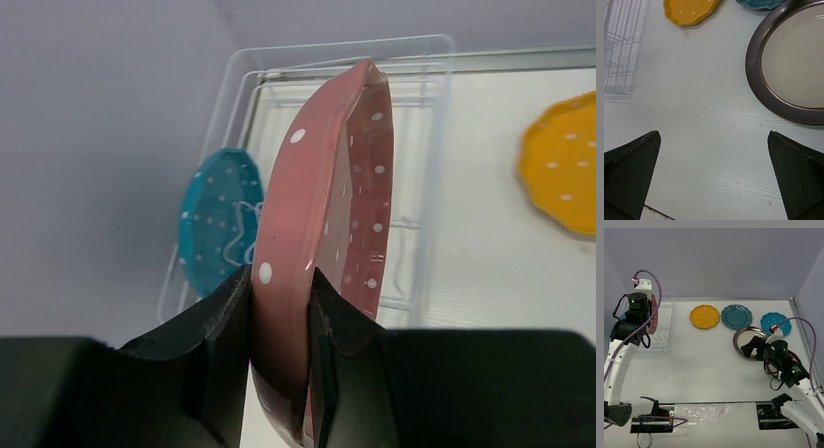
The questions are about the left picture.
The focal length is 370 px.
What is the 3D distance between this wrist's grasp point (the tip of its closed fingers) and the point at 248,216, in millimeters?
361

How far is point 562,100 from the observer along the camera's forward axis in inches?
19.29

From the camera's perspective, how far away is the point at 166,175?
506 millimetres

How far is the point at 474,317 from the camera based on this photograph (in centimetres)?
44.1

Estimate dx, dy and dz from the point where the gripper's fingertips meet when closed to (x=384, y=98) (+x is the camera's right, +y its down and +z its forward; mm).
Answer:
(57, -93, 61)

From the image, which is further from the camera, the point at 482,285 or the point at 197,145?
the point at 197,145

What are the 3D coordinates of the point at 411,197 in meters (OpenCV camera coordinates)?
(0.164, -0.046, 0.512)

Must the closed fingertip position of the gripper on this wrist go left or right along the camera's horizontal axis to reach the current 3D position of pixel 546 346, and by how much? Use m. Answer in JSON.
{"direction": "right", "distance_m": 0.028}

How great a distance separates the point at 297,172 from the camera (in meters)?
0.123

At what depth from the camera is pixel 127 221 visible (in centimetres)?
45.1

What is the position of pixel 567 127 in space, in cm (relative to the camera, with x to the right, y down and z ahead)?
(35.6, -13.4, 46.9)

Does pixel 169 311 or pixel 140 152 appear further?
pixel 169 311

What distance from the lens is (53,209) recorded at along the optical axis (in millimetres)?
359

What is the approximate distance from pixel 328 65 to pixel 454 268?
398mm

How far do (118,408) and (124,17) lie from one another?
48.9 centimetres

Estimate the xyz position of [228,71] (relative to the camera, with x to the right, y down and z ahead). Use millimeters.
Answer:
(-113, -271, 619)

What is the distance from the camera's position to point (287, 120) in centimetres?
61.9

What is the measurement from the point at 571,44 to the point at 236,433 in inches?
25.81

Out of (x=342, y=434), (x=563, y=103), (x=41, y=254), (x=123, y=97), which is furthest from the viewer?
(x=563, y=103)

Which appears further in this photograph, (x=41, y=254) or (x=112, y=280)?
(x=112, y=280)

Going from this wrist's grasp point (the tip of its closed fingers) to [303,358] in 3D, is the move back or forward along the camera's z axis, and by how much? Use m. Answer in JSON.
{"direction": "back", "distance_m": 0.035}

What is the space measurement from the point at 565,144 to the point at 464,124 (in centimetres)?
12.7

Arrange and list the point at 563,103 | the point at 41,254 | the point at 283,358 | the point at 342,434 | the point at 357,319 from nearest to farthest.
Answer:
1. the point at 342,434
2. the point at 357,319
3. the point at 283,358
4. the point at 41,254
5. the point at 563,103

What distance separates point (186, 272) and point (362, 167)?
0.783ft

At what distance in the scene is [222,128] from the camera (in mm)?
609

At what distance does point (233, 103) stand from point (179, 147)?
151 millimetres

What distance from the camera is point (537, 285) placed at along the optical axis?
16.96 inches
